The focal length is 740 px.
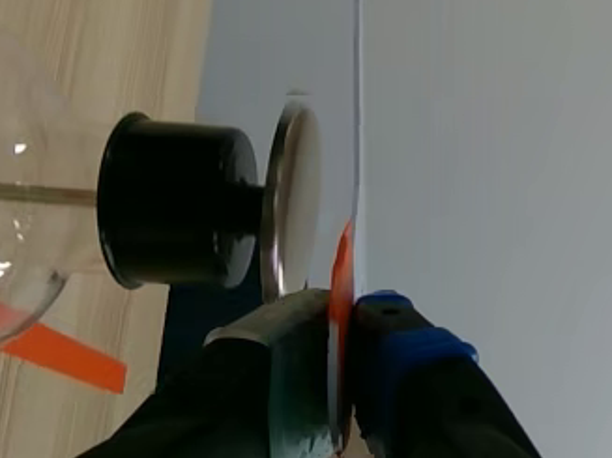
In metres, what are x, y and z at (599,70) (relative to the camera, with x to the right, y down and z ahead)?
(0.372, -0.203, 0.906)

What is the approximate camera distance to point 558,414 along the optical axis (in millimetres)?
1101

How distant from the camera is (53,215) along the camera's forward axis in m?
0.173

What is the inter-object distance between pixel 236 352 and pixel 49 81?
310mm

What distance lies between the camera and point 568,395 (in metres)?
1.084

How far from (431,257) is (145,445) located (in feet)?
3.212

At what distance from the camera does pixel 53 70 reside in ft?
1.259

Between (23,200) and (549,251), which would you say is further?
(549,251)

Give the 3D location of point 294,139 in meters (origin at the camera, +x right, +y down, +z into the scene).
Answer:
(-0.002, -0.019, 0.164)

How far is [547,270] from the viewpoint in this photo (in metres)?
1.016

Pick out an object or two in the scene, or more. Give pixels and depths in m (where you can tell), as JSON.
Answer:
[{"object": "disc", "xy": [358, 101]}, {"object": "stopper", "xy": [180, 204], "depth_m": 0.156}]

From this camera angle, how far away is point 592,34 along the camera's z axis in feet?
2.927

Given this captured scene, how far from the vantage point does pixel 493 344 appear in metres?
1.073

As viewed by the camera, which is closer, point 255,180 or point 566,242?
point 255,180

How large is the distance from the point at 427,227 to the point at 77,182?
2.891 ft

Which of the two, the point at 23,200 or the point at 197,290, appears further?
the point at 197,290

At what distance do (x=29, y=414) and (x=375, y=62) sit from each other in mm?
696

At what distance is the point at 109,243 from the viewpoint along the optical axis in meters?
0.161
